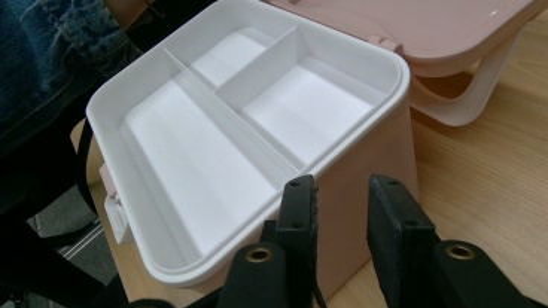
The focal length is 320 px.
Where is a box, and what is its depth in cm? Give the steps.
Pixel: (261, 100)
Edge pixels: (99, 141), (413, 152)
Size in pixels = sqrt((413 - 99)^2 + (152 - 141)^2) = 314 px
Physical size: about 20.6 cm
Distance = focal length * physical size / size in pixels = 320 * 20.6 / 314 = 21.0 cm
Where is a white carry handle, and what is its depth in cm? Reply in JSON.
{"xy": [456, 110], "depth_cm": 24.6}
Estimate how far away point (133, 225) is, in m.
0.157
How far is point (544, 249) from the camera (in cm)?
21.0
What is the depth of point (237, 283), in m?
0.062
